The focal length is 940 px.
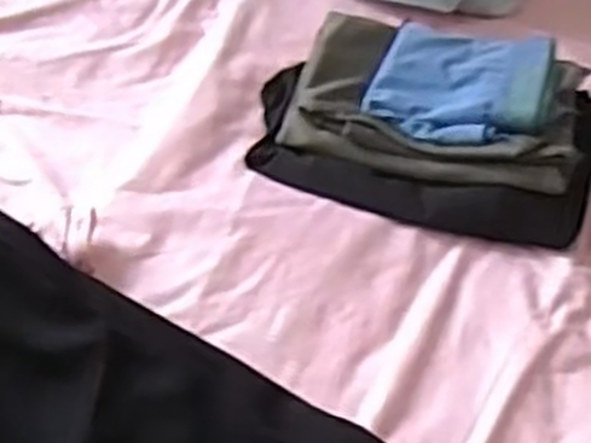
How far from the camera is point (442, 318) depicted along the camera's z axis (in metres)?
0.784

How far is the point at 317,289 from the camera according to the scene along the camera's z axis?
0.780 metres

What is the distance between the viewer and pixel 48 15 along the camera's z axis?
3.308 feet

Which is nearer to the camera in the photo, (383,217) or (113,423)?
(113,423)

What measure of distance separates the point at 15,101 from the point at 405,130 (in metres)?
0.371

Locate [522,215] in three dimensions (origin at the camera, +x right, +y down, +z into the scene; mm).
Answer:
(178, -3, 853)

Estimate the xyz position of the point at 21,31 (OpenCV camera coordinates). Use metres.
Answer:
(-0.291, -0.205, 0.980)

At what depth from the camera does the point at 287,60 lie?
3.183 feet

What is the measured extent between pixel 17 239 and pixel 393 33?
42.7cm

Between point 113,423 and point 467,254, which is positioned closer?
point 113,423

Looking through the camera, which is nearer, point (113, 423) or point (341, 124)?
point (113, 423)

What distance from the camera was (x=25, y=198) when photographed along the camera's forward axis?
82.5cm

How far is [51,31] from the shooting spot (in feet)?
3.234

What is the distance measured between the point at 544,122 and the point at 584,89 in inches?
5.24

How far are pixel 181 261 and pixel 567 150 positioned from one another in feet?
1.066

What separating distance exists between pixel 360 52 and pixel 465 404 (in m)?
0.353

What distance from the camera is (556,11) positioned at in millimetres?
1120

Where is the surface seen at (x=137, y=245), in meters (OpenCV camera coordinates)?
(-0.130, 0.020, 0.771)

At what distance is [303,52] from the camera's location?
983mm

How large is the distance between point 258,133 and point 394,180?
0.435 ft

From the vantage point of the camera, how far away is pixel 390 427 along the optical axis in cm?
70.2
